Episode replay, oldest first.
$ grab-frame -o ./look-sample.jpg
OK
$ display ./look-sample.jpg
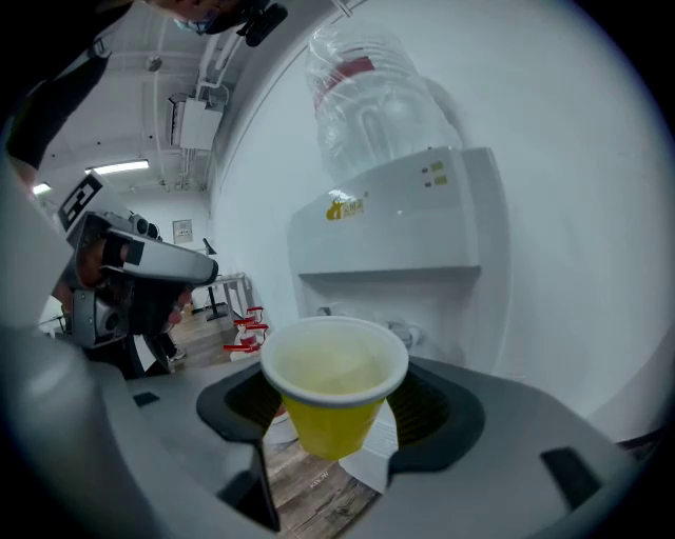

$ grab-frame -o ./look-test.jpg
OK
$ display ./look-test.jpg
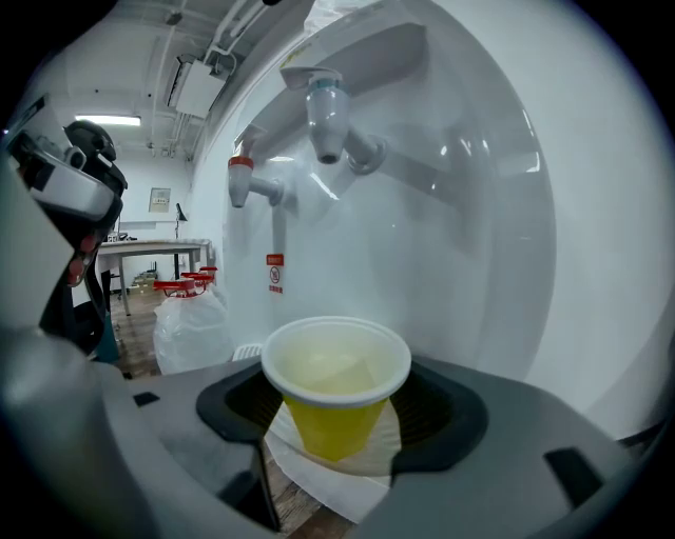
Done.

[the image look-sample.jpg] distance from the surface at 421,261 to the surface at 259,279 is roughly 121.1 cm
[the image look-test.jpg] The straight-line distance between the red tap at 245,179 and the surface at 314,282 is 11.2 cm.
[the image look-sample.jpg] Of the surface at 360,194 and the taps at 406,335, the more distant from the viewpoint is the taps at 406,335.
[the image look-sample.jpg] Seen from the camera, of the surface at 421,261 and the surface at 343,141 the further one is the surface at 343,141.
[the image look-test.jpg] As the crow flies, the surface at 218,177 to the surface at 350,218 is 161.9 cm.
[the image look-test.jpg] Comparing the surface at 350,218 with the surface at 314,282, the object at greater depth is the surface at 314,282.
